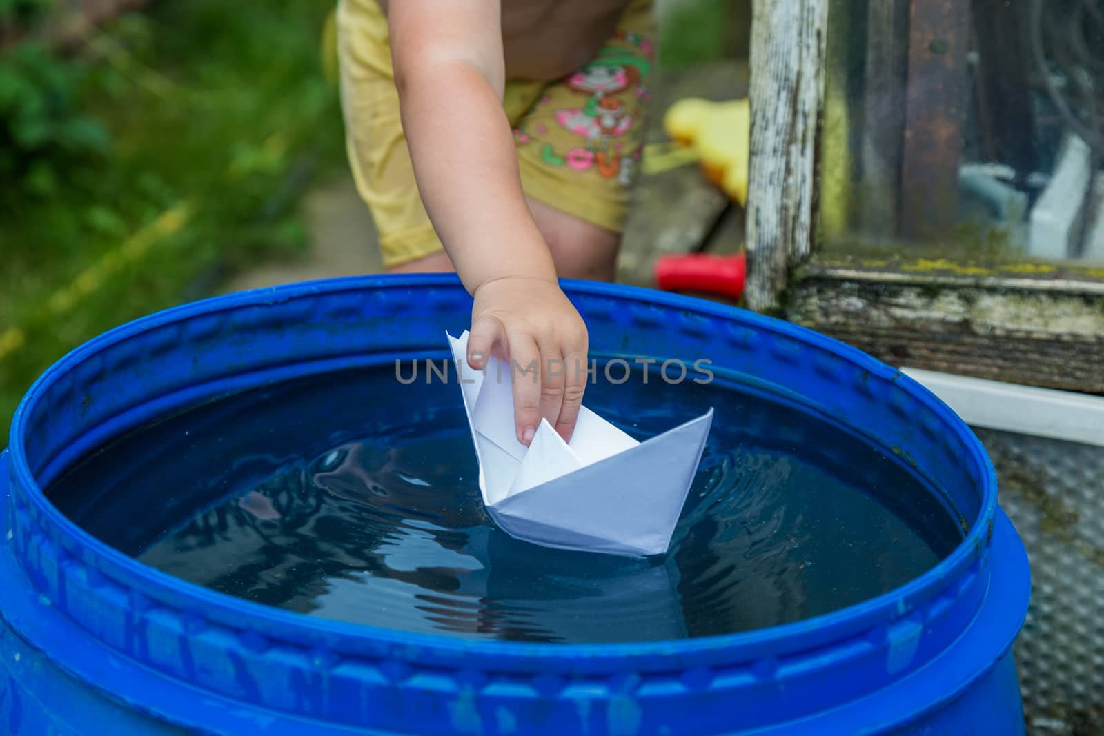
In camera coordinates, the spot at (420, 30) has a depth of 1.151 m.
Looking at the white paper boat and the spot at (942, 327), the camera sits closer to the white paper boat.
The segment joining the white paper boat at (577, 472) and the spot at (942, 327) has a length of 0.407 m.
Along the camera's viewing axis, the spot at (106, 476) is 1.091 m out.
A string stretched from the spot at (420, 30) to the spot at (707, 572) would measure 0.405 m.
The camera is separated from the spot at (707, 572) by 0.995 m.
